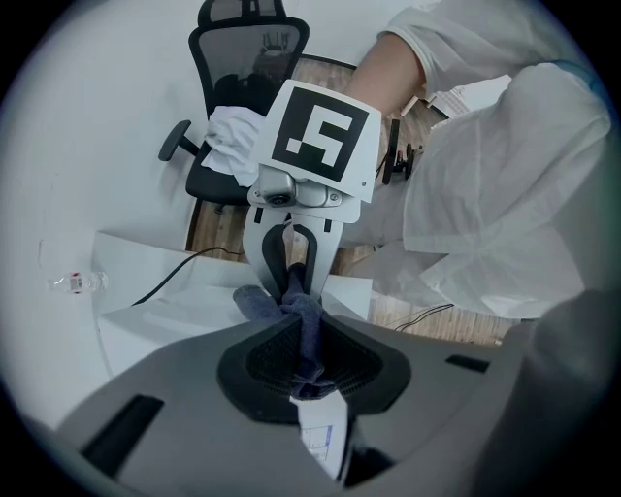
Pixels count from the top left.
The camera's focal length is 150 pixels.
> Is point 212,129 farther from the camera than point 380,280?
a. No
b. Yes
b
> Is point 334,156 more distant from the camera than 6 cm?
a. Yes
b. No
a
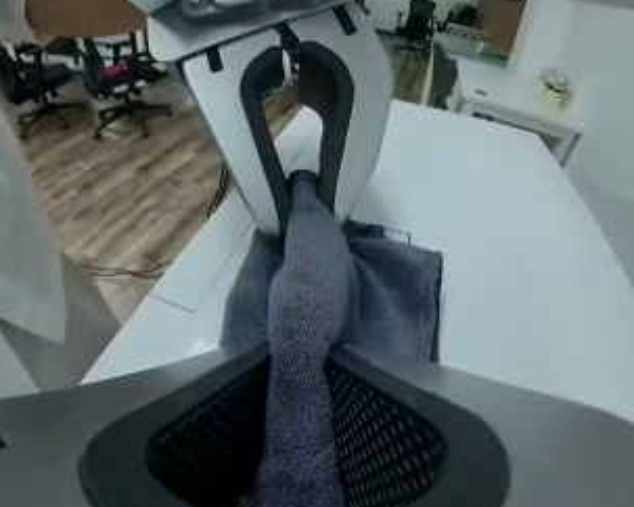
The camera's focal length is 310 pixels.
> Is point 507,288 farther from the camera than point 532,164?
a. No
b. Yes
a
> Is point 95,177 more distant from the camera than 300 cm?
a. Yes
b. No
b
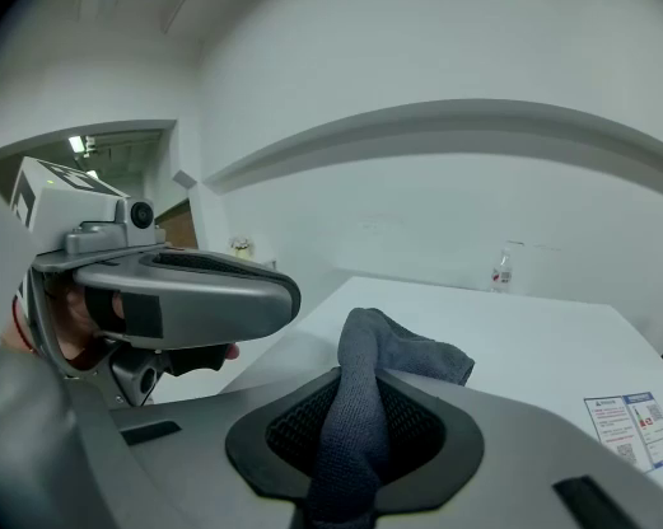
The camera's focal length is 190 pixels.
> Is point 444,186 farther from the camera than point 443,279?
a. Yes
b. No
b
> Is point 395,220 more distant from the camera than 100 cm?
a. No
b. Yes
a
